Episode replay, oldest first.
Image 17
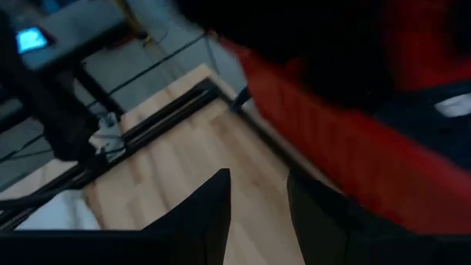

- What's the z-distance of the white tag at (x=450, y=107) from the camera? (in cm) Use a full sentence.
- In this image, the depth of the white tag at (x=450, y=107) is roughly 40.3 centimetres.
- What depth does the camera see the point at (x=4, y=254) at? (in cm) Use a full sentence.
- In this image, the depth of the point at (x=4, y=254) is roughly 3.5 centimetres.
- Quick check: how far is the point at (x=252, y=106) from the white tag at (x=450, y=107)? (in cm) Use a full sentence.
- A straight line from the point at (x=252, y=106) to the white tag at (x=450, y=107) would be 37.4 centimetres long.
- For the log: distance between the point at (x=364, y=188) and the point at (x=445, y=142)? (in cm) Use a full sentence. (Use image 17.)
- The point at (x=445, y=142) lies at a distance from the point at (x=364, y=188) of about 16.6 centimetres.
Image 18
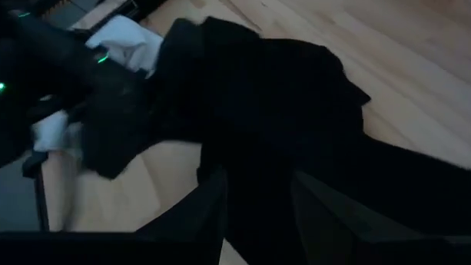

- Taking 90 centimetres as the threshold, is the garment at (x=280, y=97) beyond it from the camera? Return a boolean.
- False
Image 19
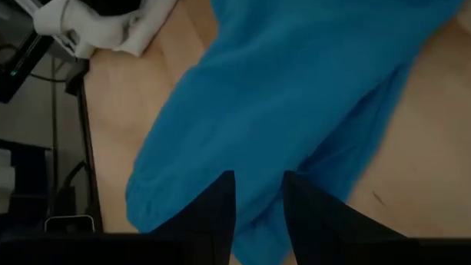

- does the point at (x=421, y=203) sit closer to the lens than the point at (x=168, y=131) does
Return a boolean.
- True
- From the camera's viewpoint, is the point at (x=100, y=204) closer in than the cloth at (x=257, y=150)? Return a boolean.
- False
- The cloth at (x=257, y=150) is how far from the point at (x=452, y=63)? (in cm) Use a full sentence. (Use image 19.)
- The point at (x=452, y=63) and the cloth at (x=257, y=150) are 11.7 centimetres apart.
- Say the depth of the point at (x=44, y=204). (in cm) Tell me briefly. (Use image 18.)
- The depth of the point at (x=44, y=204) is 42.8 centimetres.
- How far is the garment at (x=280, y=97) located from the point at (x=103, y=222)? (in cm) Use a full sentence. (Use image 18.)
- The 3D distance between the garment at (x=280, y=97) and the point at (x=103, y=222) comes to 32.4 centimetres.
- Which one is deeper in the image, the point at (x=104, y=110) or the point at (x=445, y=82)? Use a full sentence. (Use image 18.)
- Of the two, the point at (x=445, y=82) and the point at (x=104, y=110), the farther is the point at (x=445, y=82).
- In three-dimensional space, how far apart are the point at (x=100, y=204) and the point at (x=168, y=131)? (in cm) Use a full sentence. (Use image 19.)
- A string stretched from the point at (x=100, y=204) to the point at (x=168, y=131) would measure 15.3 centimetres.
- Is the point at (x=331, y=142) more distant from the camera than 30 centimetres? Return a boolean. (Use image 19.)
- False
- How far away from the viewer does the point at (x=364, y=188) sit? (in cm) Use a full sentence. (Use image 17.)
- The range from the camera to the point at (x=364, y=188) is 31.9 centimetres.
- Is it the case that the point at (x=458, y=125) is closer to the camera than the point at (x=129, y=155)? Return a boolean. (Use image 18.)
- False
